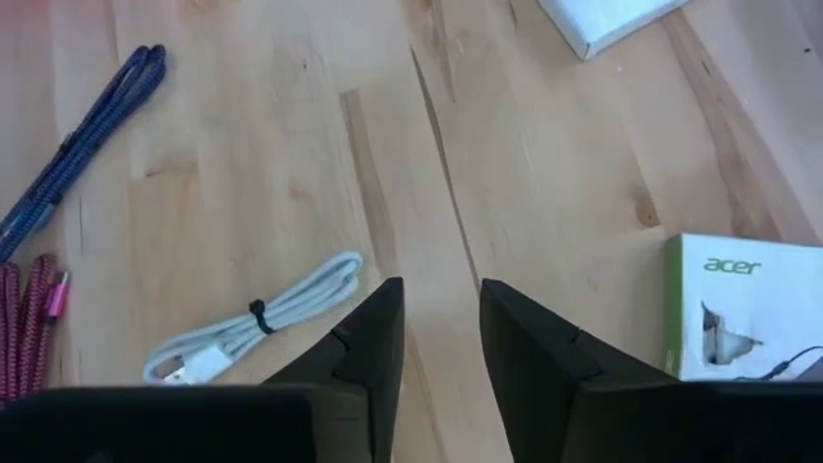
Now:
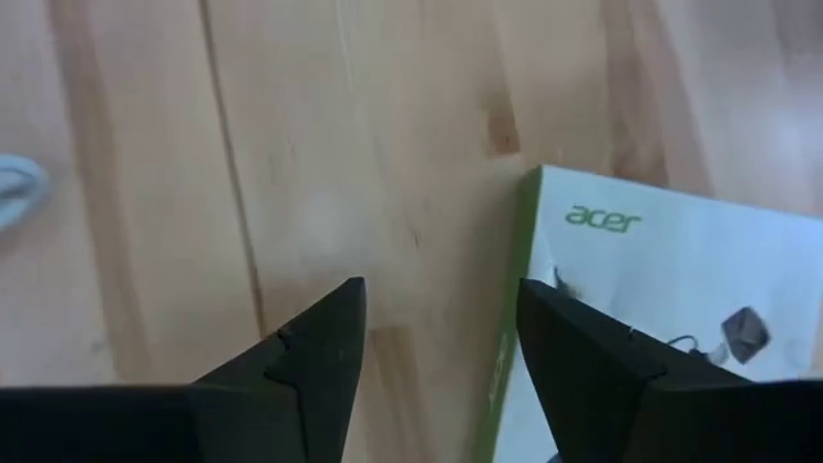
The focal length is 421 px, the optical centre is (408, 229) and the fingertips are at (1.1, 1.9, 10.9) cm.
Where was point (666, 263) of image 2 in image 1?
[790, 295]
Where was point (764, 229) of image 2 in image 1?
out of view
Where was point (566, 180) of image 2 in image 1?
[700, 241]
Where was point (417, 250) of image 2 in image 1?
[595, 296]
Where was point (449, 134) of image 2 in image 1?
[608, 216]
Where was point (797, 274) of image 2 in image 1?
out of view
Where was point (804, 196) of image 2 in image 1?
out of view
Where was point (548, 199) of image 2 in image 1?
[689, 254]
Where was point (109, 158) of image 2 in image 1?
[394, 250]
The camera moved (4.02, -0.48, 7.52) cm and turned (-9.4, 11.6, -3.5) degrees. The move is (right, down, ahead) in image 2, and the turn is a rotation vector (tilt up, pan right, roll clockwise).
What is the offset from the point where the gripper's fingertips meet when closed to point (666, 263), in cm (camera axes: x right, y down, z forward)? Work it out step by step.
In image 1: (790, 295)
Lens distortion: small
Without the rotation = (790, 295) rotated by (9.4, -11.6, 3.5) degrees = (651, 238)
Disparity in y = 238 − 263 = -25 px
Pixels from centre = 238 − 229 = 9 px
Depth = (focal length × move down − pixels from centre × move ahead) / disparity = (421 × (-0.48) − 9 × 7.52) / (-25) = (-202.08 − 67.68) / (-25) = -269.76 / (-25) = 10.8 cm
Right of the camera = (x − centre x) × depth / focal length = (666 − 408) × 10.8 / 421 = 6.6 cm
Down from the camera = (y − centre y) × depth / focal length = (263 − 229) × 10.8 / 421 = 0.9 cm
Offset = (right, down, depth) − fingertips = (6.6, 0.9, 10.8) − (1.1, 1.9, 10.9) = (5.5, -1.0, -0.1) cm
Would the fingertips close on that exact spot? no
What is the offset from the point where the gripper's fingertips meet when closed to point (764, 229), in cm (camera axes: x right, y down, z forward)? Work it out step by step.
In image 1: out of view, so can't triangulate
Estimated depth ≈ 11.5 cm
Right of the camera ≈ 9.9 cm
Down from the camera ≈ 0.0 cm
Offset = (right, down, depth) − fingertips = (9.9, 0.0, 11.5) − (1.1, 1.9, 10.9) = (8.8, -1.9, 0.6) cm
Would the fingertips close on that exact spot? no
